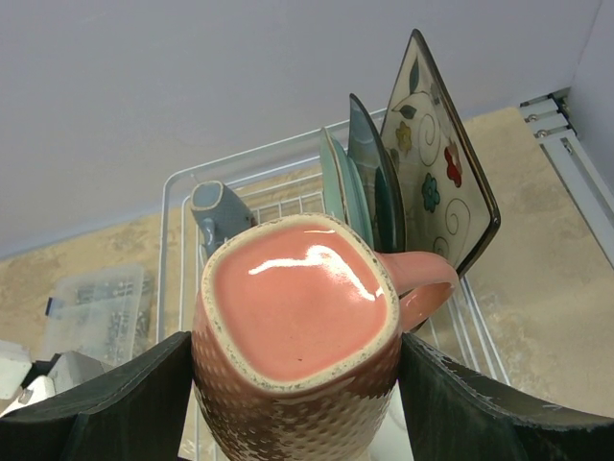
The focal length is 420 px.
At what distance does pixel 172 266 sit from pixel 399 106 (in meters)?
0.380

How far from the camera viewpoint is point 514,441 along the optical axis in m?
0.068

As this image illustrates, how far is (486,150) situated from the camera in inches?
21.77

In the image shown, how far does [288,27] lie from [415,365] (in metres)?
0.420

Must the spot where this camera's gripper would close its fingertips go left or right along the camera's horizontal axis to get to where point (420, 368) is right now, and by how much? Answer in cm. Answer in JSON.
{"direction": "right", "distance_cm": 3.6}

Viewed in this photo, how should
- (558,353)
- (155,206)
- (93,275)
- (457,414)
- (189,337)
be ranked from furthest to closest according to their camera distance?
1. (155,206)
2. (93,275)
3. (558,353)
4. (189,337)
5. (457,414)

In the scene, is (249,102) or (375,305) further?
(249,102)

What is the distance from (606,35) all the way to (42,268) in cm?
84.1

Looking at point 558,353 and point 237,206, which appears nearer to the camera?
point 558,353

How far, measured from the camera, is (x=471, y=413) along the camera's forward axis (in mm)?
84

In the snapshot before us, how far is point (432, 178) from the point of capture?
1.209ft

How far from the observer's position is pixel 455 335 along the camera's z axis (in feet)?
1.467

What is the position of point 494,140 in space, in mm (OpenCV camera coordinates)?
(250, -120, 557)

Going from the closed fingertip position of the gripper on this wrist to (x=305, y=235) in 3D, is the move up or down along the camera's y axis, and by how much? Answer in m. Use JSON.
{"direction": "up", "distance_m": 0.036}

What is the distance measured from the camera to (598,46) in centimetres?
48.8

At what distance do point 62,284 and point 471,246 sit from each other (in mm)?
550

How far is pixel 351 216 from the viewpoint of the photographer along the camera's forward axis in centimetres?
34.3

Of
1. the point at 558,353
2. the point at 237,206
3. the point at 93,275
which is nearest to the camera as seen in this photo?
the point at 558,353

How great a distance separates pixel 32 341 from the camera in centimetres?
60.0

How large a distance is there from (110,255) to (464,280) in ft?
1.679

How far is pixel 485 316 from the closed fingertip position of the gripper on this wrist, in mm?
366

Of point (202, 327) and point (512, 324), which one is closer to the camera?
point (202, 327)

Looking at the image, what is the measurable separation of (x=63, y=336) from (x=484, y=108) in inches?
25.87

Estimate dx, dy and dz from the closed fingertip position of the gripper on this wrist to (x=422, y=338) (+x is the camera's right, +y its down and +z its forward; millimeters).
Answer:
(130, 80, 309)

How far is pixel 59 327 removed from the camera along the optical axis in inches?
21.71

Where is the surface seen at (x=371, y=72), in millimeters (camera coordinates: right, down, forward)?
(79, -193, 511)

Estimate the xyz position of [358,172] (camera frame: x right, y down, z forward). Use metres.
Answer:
(0.046, -0.053, 0.380)
